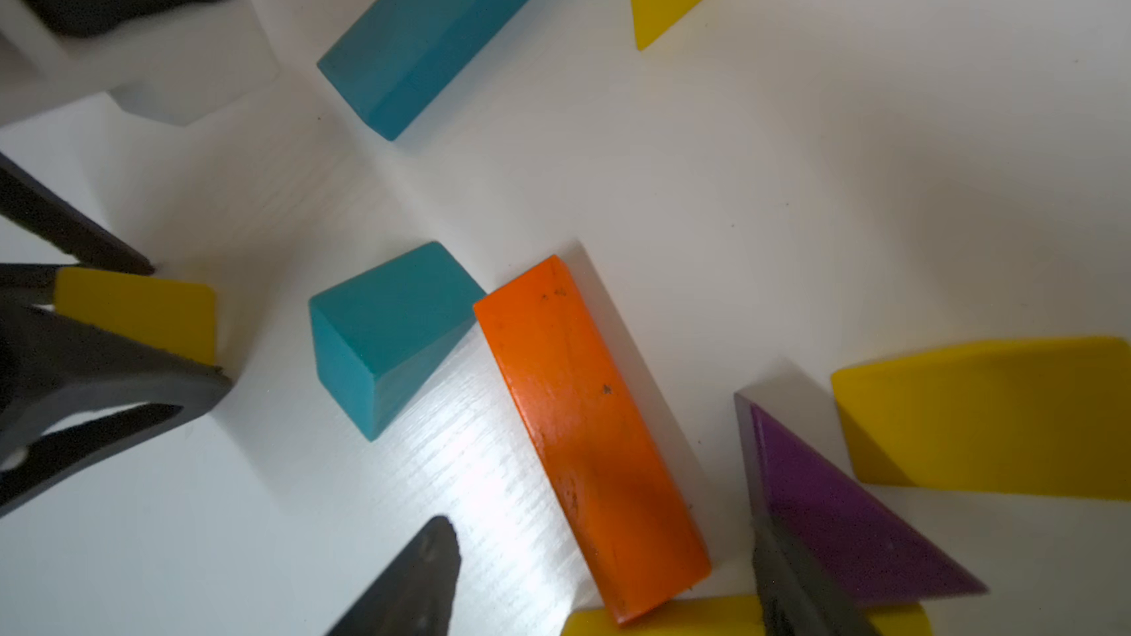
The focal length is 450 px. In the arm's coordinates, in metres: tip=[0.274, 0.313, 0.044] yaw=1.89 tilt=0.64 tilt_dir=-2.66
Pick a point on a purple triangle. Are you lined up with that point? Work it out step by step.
Purple triangle: pixel (890, 568)
Where the gripper would land if it went straight down: (609, 508)
Error right in the picture ≈ 0.063 m
Error up in the picture ≈ -0.005 m
Picture right, in the arm's axes = (cos(yaw), sin(yaw)) = (cos(1.89), sin(1.89)) = (-0.314, 0.949)
Picture up, in the arm's axes = (-sin(yaw), cos(yaw)) = (-0.949, -0.314)
Move = error right × picture right + error up × picture up = 0.063 × (-0.314, 0.949) + (-0.005) × (-0.949, -0.314) = (-0.015, 0.061) m
Goal = tip + move = (0.274, 0.313) + (-0.015, 0.061) = (0.259, 0.374) m
Length of the move = √((-0.015)² + 0.061²) = 0.063 m
Lined up (within 0.02 m)? 0.063 ≥ 0.02, so no
